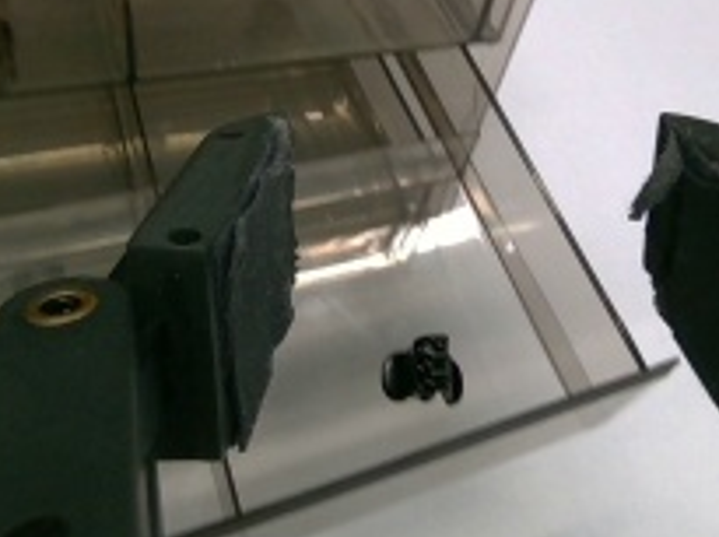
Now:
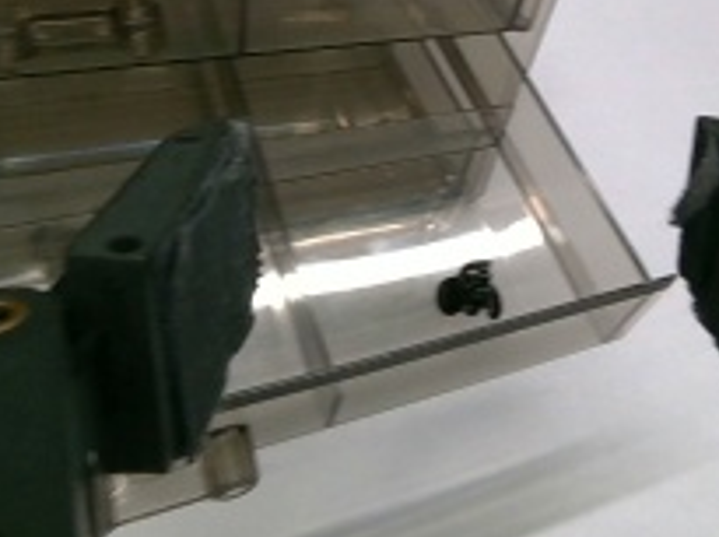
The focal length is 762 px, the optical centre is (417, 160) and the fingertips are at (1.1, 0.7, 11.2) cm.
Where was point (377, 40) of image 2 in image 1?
[330, 57]
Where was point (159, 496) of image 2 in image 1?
out of view
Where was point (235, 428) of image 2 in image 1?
out of view
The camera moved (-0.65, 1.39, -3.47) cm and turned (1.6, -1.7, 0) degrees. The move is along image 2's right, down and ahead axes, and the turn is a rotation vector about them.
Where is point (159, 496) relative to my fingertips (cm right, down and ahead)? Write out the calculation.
In image 1: out of view, so can't triangulate
Estimated depth ≈ 12.7 cm
Right of the camera = (x − centre x) × depth ÷ focal length = (159 − 417) × 12.7 ÷ 762 = -4.3 cm
Down from the camera = (y − centre y) × depth ÷ focal length = (496 − 160) × 12.7 ÷ 762 = 5.6 cm
Offset = (right, down, depth) − fingertips = (-4.3, 5.6, 12.7) − (1.1, 0.7, 11.2) = (-5.4, 4.9, 1.5) cm
Would closing now pinch that exact spot? no
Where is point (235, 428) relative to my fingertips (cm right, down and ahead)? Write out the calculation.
In image 1: out of view, so can't triangulate
Estimated depth ≈ 13.9 cm
Right of the camera = (x − centre x) × depth ÷ focal length = (235 − 417) × 13.9 ÷ 762 = -3.3 cm
Down from the camera = (y − centre y) × depth ÷ focal length = (428 − 160) × 13.9 ÷ 762 = 4.9 cm
Offset = (right, down, depth) − fingertips = (-3.3, 4.9, 13.9) − (1.1, 0.7, 11.2) = (-4.4, 4.2, 2.7) cm
Would closing now pinch that exact spot? no
